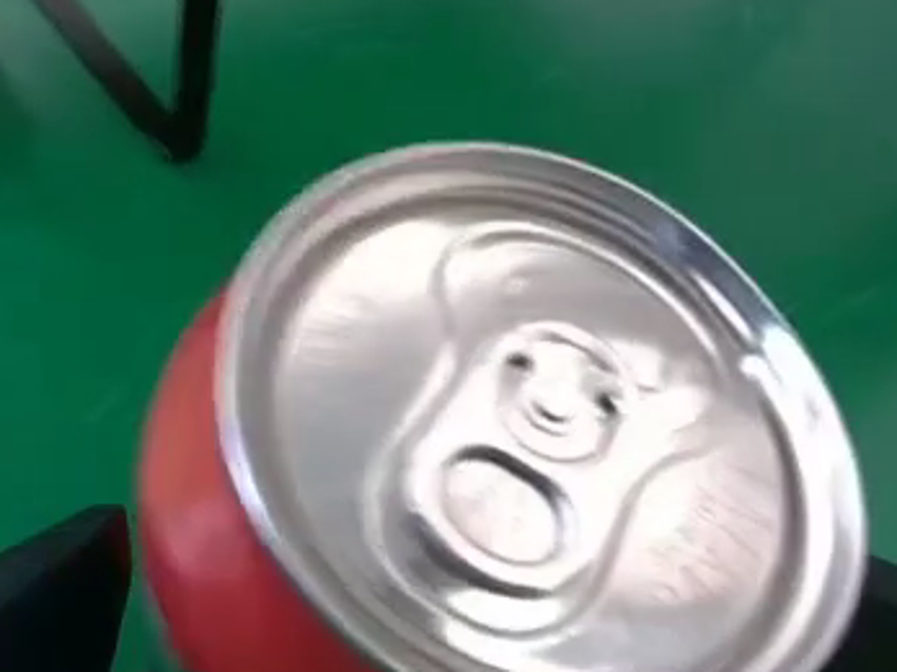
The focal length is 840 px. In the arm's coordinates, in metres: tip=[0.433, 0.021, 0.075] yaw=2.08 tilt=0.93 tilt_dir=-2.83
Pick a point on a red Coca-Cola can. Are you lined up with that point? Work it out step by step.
Red Coca-Cola can: at (502, 510)
Going straight down, the gripper lands at: (428, 544)
Offset right in the picture ≈ -0.006 m, after correcting for the viewing angle (in raw pixels, the point is right of the landing spot)
Offset up in the picture ≈ -0.011 m, after correcting for the viewing angle (in raw pixels, the point is above the landing spot)
Picture right, in the arm's axes = (cos(yaw), sin(yaw)) = (cos(2.08), sin(2.08)) = (-0.487, 0.873)
Picture up, in the arm's axes = (-sin(yaw), cos(yaw)) = (-0.873, -0.487)
Move = offset right · picture right + offset up · picture up = -0.006 · (-0.487, 0.873) + (-0.011) · (-0.873, -0.487) = (0.013, 0.000) m
Goal = tip + move = (0.433, 0.021) + (0.013, 0.000) = (0.446, 0.021) m
Distance to move = √(0.013² + 0.000²) = 0.013 m
Lined up (within 0.02 m)? 0.013 < 0.02, so yes
